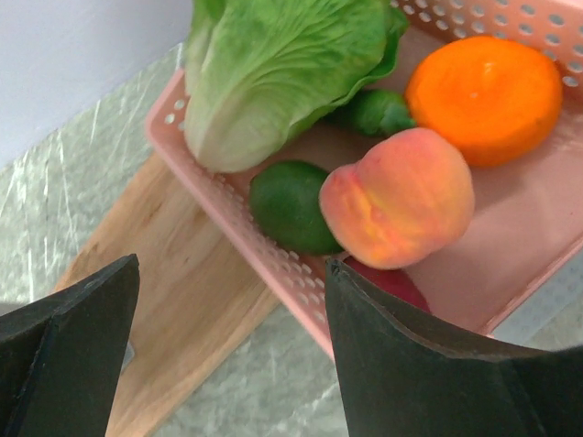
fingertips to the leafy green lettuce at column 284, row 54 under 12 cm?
no
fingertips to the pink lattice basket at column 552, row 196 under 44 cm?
yes
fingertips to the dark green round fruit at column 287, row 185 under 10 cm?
no
